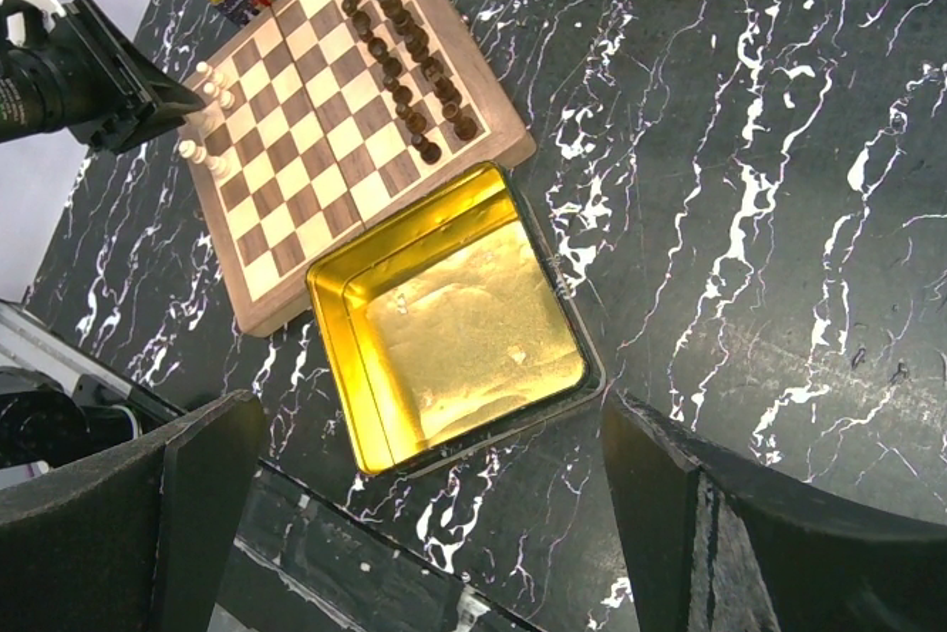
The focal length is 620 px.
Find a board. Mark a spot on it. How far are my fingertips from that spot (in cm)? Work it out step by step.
Where the fingertips would meet: at (426, 405), depth ~ 14.9 cm
Board: at (309, 137), depth ~ 52.9 cm
Forward = object depth - fingertip depth = 52.9 - 14.9 = 38.0 cm
Right of the fingertips ~ -12.1 cm
Down from the fingertips ~ -18.5 cm
Distance = sqrt(forward**2 + right**2 + down**2) = sqrt(38.0**2 + (-12.1)**2 + (-18.5)**2) = 44.0 cm
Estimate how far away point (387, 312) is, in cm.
48.9
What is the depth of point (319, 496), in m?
0.49
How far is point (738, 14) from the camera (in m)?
0.42
